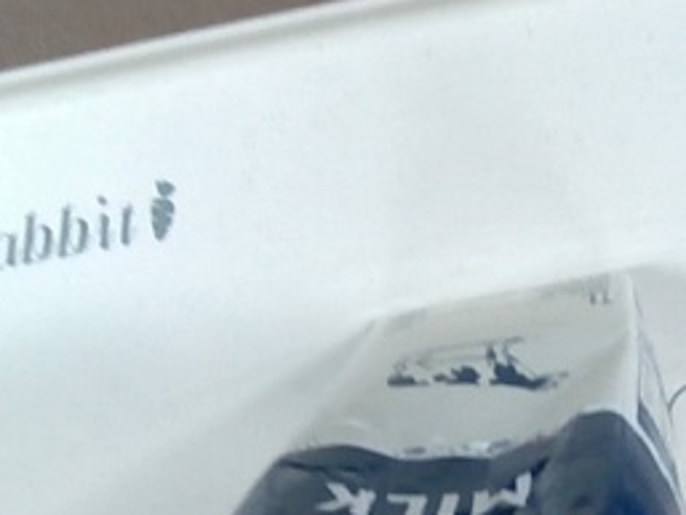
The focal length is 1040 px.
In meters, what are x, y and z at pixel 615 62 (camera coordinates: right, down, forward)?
(0.073, -0.052, 0.276)

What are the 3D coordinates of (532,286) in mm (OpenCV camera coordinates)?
(53, 8, 287)

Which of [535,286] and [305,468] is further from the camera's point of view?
[535,286]

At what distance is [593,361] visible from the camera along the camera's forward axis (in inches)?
8.18

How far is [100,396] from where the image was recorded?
317 millimetres

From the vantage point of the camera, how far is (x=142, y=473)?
31.8 cm

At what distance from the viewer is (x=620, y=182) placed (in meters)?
0.28

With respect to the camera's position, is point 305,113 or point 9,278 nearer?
point 305,113

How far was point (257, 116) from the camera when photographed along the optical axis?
296mm

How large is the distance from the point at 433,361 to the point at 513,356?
0.02m

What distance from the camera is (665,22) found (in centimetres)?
27.2

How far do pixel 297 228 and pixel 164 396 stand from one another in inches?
2.57

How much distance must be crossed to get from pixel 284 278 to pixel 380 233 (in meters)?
0.03

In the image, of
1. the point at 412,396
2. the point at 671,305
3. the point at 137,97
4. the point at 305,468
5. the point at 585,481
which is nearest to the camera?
the point at 585,481

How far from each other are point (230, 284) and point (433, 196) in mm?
64

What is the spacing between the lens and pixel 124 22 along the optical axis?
306 mm

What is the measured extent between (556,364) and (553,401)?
0.03m

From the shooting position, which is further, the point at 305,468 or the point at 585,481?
the point at 305,468

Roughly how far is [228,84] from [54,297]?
0.266 ft

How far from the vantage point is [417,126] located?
0.29 meters

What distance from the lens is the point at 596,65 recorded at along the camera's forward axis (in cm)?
27.7

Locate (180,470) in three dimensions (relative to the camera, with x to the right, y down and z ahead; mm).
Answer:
(-49, 65, 316)

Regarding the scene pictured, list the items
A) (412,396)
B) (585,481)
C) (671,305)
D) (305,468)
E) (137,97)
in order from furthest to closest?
(137,97)
(671,305)
(412,396)
(305,468)
(585,481)
